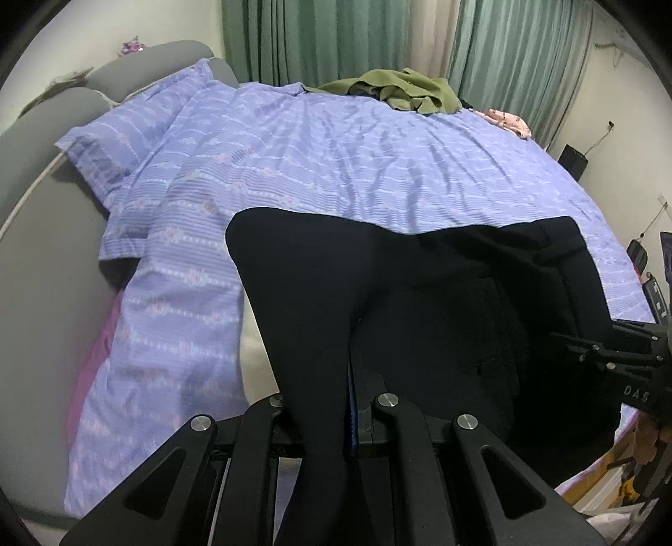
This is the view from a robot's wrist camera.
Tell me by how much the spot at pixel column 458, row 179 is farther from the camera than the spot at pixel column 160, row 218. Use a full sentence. The additional distance from the camera to the spot at pixel column 458, row 179, beyond the spot at pixel column 160, row 218, is 24.5 cm.
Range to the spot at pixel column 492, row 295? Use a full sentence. The depth of the spot at pixel column 492, row 295 is 16.8 cm.
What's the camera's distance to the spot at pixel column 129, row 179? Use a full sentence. Relative to the camera, the spot at pixel column 129, row 179 sits at a depth of 35.5 cm.
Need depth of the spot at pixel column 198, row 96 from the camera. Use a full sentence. Seen from the camera, the spot at pixel column 198, row 96 lies at a depth of 53.4 cm.
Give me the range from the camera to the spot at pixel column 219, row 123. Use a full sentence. Measured from the camera, the spot at pixel column 219, row 123 is 43.3 cm away.
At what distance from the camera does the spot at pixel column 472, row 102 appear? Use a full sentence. The range from the camera to the spot at pixel column 472, row 102 is 159.1 cm.
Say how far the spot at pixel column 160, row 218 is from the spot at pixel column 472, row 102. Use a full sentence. Between the spot at pixel column 160, row 218 and the spot at pixel column 472, row 102, the distance is 246.6 cm.
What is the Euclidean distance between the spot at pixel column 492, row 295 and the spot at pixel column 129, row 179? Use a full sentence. The segment joining the spot at pixel column 492, row 295 and the spot at pixel column 129, row 179 has a length of 58.7 cm.
